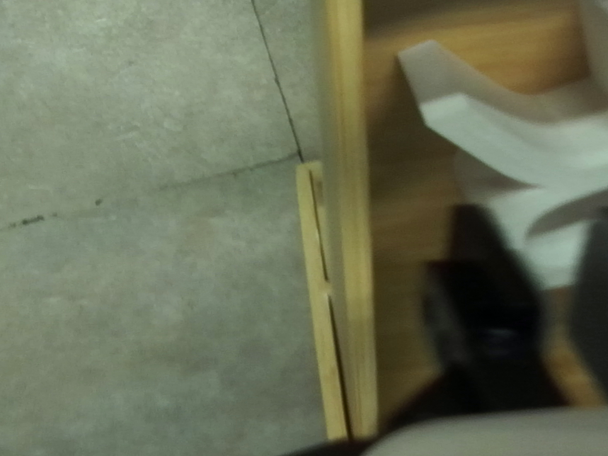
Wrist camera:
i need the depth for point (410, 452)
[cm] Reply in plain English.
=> The depth of point (410, 452) is 8.0 centimeters.
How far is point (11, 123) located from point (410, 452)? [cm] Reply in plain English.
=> The distance from point (11, 123) to point (410, 452) is 27.5 centimeters.
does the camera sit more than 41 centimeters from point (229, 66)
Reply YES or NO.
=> NO
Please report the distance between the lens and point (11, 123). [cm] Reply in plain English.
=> Relative to the camera, point (11, 123) sits at a depth of 31.0 centimeters.
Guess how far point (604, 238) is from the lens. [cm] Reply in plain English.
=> Point (604, 238) lies at roughly 15.2 centimeters from the camera.
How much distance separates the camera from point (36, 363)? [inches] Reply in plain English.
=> Seen from the camera, point (36, 363) lies at a depth of 16.0 inches.
